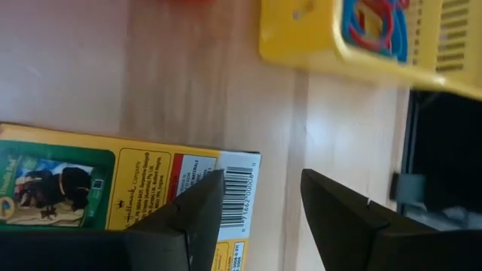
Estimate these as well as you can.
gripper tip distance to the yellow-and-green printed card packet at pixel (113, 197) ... 0.063 metres
